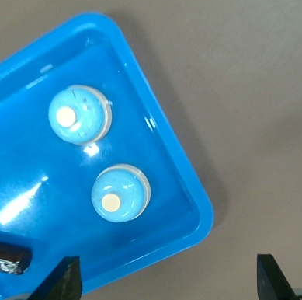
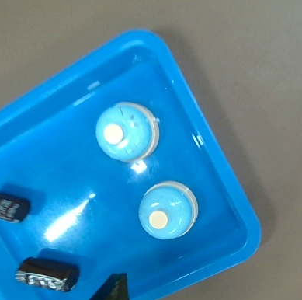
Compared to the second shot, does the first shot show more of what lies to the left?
No.
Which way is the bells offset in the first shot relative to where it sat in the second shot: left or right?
Left.
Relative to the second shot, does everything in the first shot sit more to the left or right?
Left.
